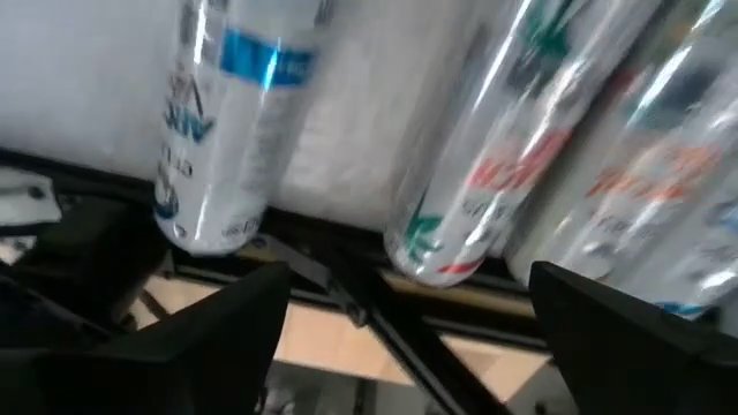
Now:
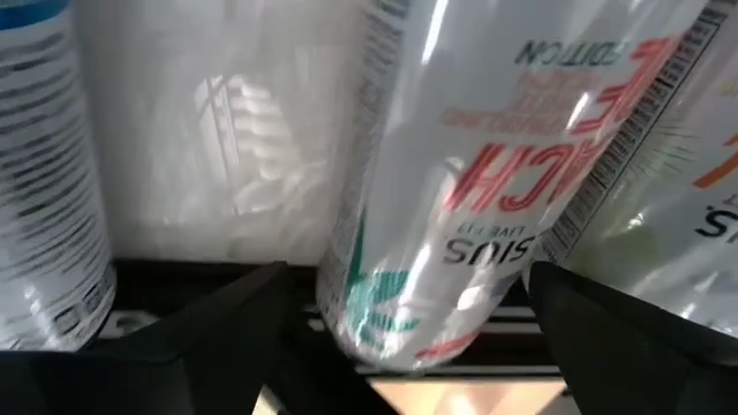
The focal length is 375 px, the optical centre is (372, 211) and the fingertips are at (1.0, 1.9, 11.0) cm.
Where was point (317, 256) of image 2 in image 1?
[382, 222]
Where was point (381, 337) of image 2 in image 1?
[421, 255]
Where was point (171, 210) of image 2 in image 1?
[299, 179]
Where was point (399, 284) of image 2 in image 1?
[438, 223]
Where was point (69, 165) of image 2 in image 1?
[281, 150]
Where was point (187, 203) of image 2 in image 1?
[309, 177]
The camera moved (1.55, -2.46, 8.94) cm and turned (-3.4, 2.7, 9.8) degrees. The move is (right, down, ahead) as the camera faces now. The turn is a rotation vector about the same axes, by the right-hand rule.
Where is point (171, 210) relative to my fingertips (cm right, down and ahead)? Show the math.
In image 1: (299, 179)
Lens distortion: small
With the camera's turn undone = (299, 179) rotated by (3.4, -2.7, -9.8) degrees = (274, 171)
Shift in x = 274 - 171 = 103 px
Pixels from centre = 274 - 372 = -98 px
Depth = (focal length * move right - pixels from centre * move ahead) / shift = (375 * 1.55 - (-98) * 8.94) / 103 = (581.25 - (-876.12)) / 103 = 1457.37 / 103 = 14.1 cm
Right of the camera = (x - centre x) * depth / focal length = (171 - 372) * 14.1 / 375 = -7.6 cm
Down from the camera = (y - centre y) * depth / focal length = (210 - 211) * 14.1 / 375 = 0.0 cm
Offset = (right, down, depth) - fingertips = (-7.6, 0.0, 14.1) - (1.0, 1.9, 11.0) = (-8.6, -1.9, 3.1) cm
Between the fingers? no
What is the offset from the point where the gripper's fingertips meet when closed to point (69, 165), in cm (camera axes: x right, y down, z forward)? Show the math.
In image 1: (281, 150)
Lens distortion: small
With the camera's turn undone = (281, 150) rotated by (3.4, -2.7, -9.8) degrees = (250, 144)
Shift in x = 250 - 69 = 181 px
Pixels from centre = 250 - 372 = -122 px
Depth = (focal length * move right - pixels from centre * move ahead) / shift = (375 * 1.55 - (-122) * 8.94) / 181 = (581.25 - (-1090.68)) / 181 = 1671.93 / 181 = 9.2 cm
Right of the camera = (x - centre x) * depth / focal length = (69 - 372) * 9.2 / 375 = -7.4 cm
Down from the camera = (y - centre y) * depth / focal length = (165 - 211) * 9.2 / 375 = -1.1 cm
Offset = (right, down, depth) - fingertips = (-7.4, -1.1, 9.2) - (1.0, 1.9, 11.0) = (-8.4, -3.0, -1.8) cm
Between the fingers? no
